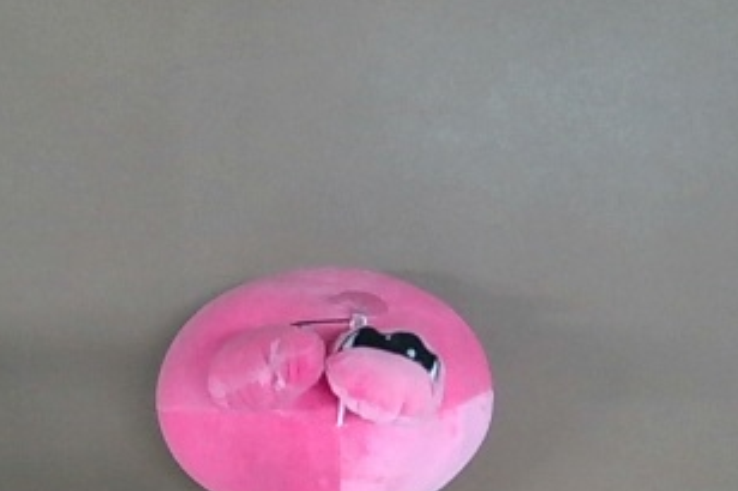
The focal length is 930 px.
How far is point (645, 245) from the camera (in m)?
0.591
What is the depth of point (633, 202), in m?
0.587
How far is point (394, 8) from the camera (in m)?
0.566
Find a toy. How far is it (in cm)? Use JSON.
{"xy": [324, 393], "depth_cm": 43.8}
